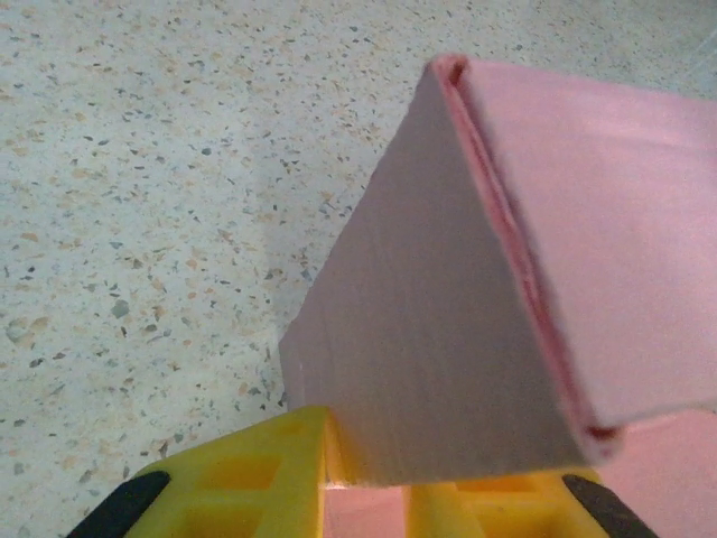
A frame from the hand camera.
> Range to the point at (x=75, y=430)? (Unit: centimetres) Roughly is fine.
10
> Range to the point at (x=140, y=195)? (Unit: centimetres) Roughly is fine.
14
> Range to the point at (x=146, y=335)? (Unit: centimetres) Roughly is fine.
12
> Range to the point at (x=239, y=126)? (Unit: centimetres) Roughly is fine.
16
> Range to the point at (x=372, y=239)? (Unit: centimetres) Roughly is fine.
7
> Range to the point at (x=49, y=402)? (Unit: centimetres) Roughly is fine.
10
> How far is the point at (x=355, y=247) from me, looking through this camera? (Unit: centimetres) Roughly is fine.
7
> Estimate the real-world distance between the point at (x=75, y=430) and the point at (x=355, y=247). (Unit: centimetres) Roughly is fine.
9
